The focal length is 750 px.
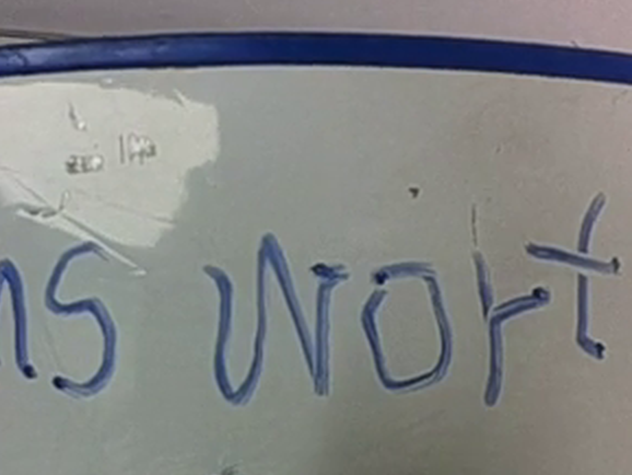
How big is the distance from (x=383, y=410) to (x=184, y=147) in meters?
0.058

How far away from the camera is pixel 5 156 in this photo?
0.125 meters

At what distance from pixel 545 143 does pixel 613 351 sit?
0.134 feet

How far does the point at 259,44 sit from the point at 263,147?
0.69 inches

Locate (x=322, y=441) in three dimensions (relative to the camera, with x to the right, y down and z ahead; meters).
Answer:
(0.002, 0.037, 0.134)

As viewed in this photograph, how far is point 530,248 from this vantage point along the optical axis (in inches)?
5.17

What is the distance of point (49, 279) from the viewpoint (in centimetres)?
12.8

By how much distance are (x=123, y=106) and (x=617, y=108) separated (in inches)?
3.41

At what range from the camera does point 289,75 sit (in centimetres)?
12.5

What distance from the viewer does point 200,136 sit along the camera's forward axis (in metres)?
0.126

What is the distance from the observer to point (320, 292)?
5.14 inches

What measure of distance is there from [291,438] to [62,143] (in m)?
0.067

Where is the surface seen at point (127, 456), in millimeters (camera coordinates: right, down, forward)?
(-35, 41, 133)

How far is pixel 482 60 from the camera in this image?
12.6 cm

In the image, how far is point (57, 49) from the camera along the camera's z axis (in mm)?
123

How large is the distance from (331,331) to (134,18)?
0.550 meters

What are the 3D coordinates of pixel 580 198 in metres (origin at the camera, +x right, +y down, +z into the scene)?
(0.047, -0.008, 0.130)

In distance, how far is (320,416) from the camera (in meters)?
0.134
